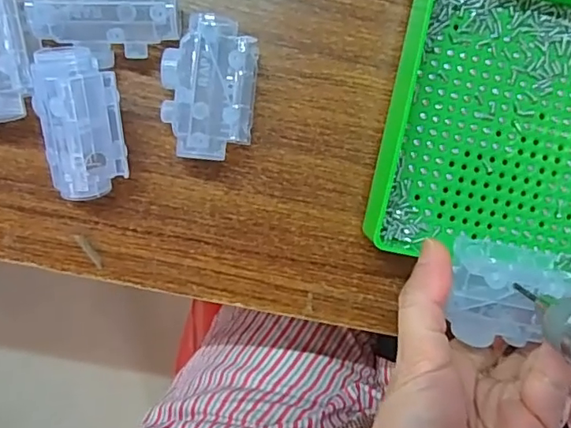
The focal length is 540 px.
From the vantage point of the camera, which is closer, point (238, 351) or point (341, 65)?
point (341, 65)

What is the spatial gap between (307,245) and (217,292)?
0.055 meters

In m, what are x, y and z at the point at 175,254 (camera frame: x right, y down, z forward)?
(-0.059, 0.021, 0.292)

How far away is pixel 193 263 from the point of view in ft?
0.961

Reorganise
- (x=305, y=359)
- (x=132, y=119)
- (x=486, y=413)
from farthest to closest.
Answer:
1. (x=305, y=359)
2. (x=132, y=119)
3. (x=486, y=413)

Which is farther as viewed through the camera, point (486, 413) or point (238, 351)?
point (238, 351)

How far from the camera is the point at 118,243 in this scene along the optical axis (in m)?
0.288

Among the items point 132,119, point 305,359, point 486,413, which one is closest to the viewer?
point 486,413

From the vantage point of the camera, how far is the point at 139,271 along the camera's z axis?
0.290m

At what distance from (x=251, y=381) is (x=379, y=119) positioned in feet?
0.765

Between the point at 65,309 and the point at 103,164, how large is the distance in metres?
1.022

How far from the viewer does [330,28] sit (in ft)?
0.938

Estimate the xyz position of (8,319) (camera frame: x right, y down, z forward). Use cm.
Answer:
(-55.5, 20.9, 109.8)

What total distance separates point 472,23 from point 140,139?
0.183 meters

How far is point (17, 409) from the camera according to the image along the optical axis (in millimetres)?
1144

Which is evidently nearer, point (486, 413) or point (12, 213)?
point (486, 413)

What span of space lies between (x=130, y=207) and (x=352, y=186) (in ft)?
0.391

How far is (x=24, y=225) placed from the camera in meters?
0.282

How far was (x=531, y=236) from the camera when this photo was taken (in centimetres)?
29.6

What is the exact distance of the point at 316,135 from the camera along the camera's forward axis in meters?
0.292

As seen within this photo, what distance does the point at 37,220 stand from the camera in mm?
282

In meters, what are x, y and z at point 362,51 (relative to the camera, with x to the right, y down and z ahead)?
(0.041, -0.088, 0.289)

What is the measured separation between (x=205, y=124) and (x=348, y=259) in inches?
4.27
